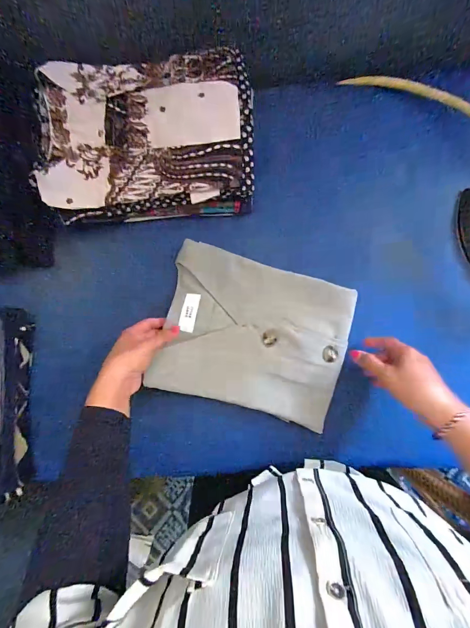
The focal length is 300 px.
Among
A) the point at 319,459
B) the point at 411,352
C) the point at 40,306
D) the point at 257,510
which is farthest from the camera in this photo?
the point at 40,306

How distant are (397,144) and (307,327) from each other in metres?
0.353

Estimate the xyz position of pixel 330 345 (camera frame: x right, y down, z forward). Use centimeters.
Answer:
(14.8, 4.8, 46.0)

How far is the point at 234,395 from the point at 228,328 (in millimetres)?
105

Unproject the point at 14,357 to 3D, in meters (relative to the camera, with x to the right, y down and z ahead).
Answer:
(-0.350, 0.069, 0.470)

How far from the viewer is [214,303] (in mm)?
472

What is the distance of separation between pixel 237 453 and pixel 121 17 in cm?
71.6

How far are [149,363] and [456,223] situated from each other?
537mm

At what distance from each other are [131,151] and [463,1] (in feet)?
2.280

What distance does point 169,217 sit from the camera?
19.63 inches

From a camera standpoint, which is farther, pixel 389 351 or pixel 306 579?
pixel 389 351

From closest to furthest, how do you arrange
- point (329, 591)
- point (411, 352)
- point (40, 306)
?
point (329, 591) < point (411, 352) < point (40, 306)

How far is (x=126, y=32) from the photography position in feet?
1.620

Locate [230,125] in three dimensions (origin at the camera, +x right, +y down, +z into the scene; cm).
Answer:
(-0.7, -27.4, 43.2)

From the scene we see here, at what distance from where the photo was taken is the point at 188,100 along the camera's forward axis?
1.421 feet

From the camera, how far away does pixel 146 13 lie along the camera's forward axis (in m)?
0.492

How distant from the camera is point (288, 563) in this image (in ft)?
0.659

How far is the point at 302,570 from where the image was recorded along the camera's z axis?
0.194 m

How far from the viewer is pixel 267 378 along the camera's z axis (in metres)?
0.469

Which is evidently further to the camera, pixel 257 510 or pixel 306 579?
pixel 257 510

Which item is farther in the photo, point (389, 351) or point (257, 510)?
point (389, 351)

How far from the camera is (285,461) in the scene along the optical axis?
439 millimetres

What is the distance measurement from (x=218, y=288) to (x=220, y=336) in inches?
3.01
